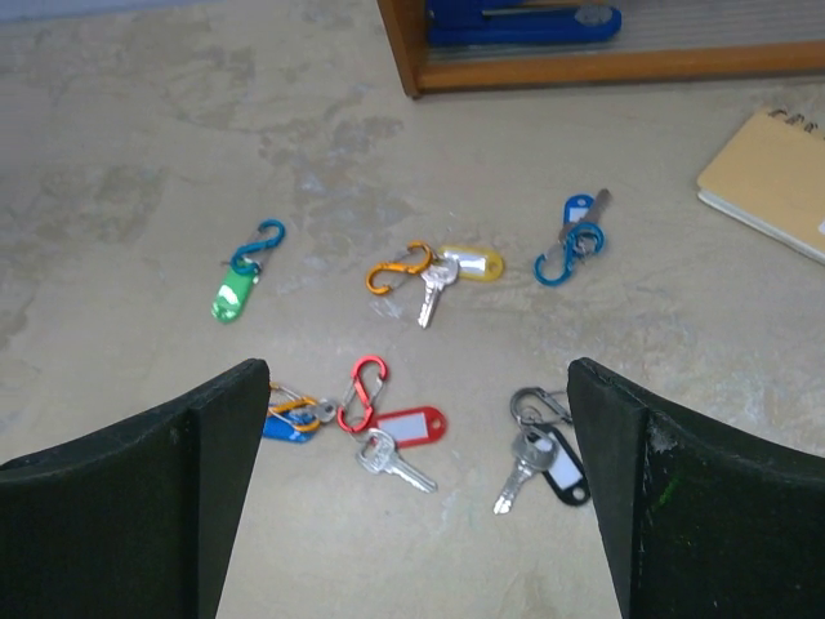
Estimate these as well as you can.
Can you tell me if the green-tagged key seen at <245, 271> is right or left of the red-tagged key seen at <414, 426> in this shot?
left

Robot gripper fingers open to 2 in: is the green-tagged key seen at <245, 271> too wide to fit between them? Return a boolean.
false

Along the camera's axes, how far is it from the red clip seen at <356, 387> to the green-tagged key seen at <245, 271> in each of left/right, up/down and forward/back? Round it.
left by 4 in / up by 3 in / forward by 2 in

Which direction in the image, down or up, should the red-tagged key seen at <414, 426> be moved toward the green-tagged key seen at <245, 271>?
up

Given a 0.4 in finger opening, is the red-tagged key seen at <414, 426> narrow enough? Return a boolean.
false

